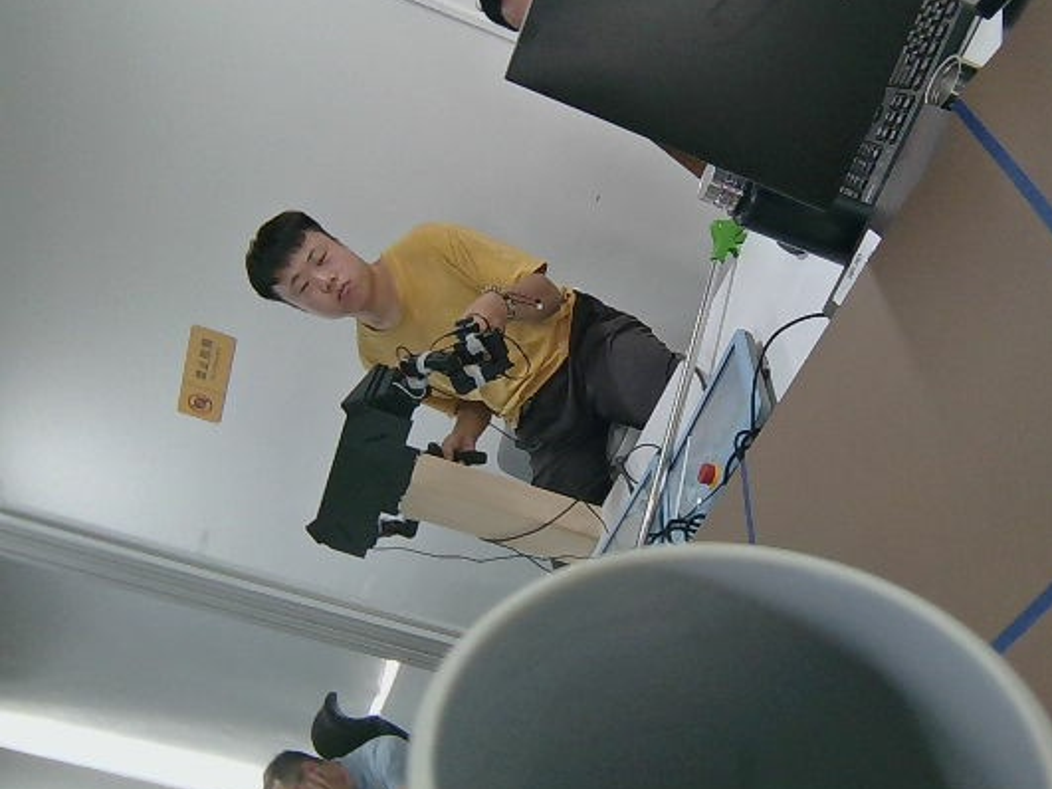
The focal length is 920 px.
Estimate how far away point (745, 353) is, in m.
1.265
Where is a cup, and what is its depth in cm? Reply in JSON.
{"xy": [698, 694], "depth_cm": 16.5}
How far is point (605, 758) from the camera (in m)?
0.164
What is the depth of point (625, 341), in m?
2.049
